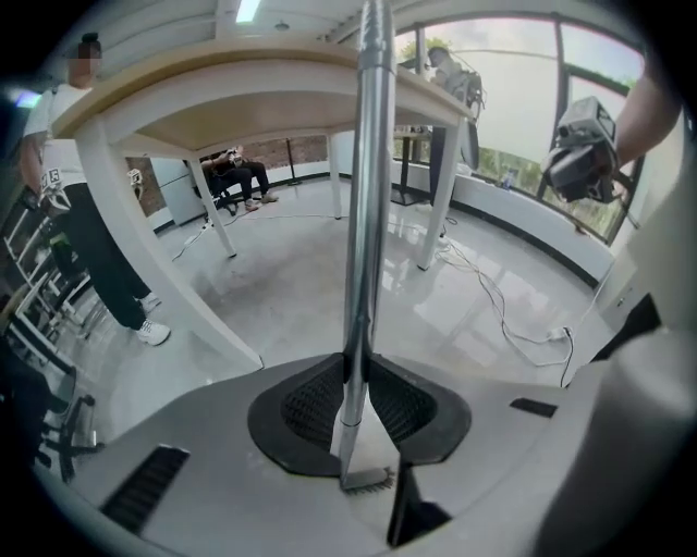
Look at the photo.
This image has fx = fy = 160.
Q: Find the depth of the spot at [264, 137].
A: 27.2 in
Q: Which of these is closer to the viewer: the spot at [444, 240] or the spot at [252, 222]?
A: the spot at [444, 240]
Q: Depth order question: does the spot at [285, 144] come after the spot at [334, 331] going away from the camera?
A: yep
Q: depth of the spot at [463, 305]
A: 26.7 in
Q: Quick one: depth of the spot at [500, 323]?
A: 23.1 in
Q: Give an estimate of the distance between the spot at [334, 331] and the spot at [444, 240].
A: 38.1 in
